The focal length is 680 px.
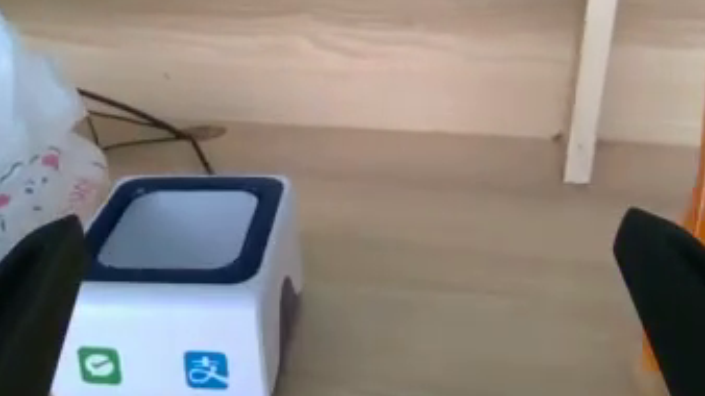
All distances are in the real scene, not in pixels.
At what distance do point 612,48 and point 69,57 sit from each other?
20.39 inches

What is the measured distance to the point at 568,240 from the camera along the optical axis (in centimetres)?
43.1

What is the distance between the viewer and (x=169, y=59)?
26.89 inches

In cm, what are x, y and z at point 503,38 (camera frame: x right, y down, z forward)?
(12.2, -12.8, 58.6)

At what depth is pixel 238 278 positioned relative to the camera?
28.1 cm

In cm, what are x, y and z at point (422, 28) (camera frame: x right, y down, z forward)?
(5.8, -14.1, 60.3)

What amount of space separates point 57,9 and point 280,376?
0.535 m

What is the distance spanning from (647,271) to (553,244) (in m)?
0.328

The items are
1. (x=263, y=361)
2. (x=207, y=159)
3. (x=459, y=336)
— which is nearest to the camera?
(x=263, y=361)

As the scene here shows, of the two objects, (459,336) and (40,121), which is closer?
(459,336)

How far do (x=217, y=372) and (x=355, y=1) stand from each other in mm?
414

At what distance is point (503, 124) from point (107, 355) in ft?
1.400

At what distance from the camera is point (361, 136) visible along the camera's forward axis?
0.630 m

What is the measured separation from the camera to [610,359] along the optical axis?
1.057 feet

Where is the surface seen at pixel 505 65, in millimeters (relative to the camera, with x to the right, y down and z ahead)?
(126, -108, 595)

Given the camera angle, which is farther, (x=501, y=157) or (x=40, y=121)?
(x=501, y=157)

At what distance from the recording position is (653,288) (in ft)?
0.354

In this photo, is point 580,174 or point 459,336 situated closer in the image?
point 459,336

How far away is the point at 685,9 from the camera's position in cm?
52.2

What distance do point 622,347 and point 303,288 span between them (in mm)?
167

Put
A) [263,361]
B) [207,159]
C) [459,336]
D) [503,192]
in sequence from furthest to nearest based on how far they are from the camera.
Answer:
[207,159]
[503,192]
[459,336]
[263,361]

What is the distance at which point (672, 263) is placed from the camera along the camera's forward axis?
10.4 cm

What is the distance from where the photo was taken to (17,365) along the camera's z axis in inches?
3.42
